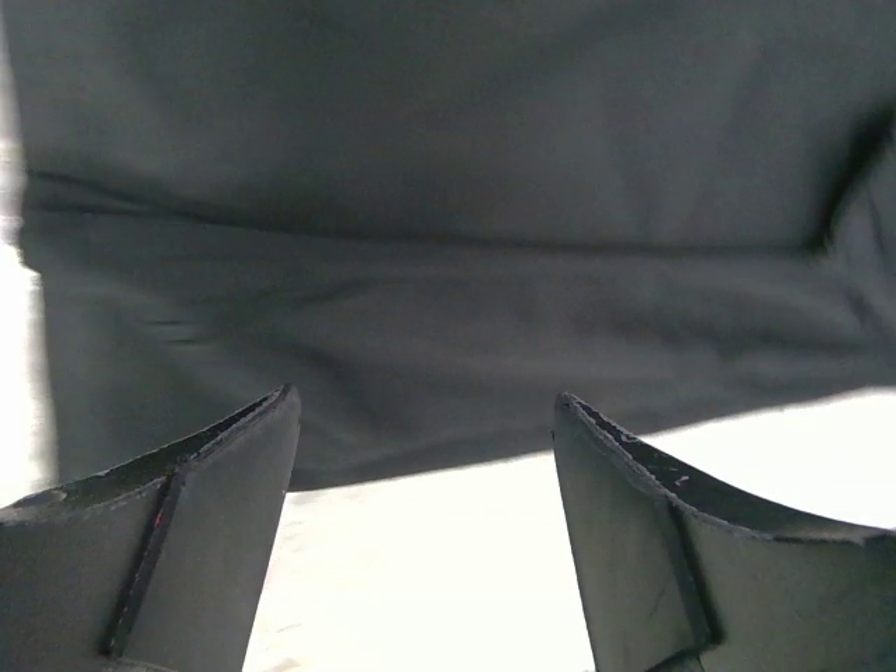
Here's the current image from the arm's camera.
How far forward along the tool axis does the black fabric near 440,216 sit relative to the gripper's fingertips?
0.092 m
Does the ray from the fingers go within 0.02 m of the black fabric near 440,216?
Yep
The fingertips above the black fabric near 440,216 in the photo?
Nope
